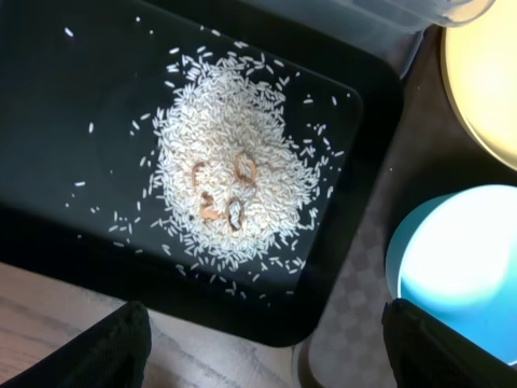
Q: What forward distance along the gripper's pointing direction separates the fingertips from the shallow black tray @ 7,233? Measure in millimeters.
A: 121 millimetres
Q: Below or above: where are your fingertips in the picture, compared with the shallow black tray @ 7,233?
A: below
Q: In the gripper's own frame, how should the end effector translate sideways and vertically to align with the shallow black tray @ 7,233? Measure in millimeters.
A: left by 168 millimetres and down by 51 millimetres
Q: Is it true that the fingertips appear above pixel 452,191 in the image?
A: no
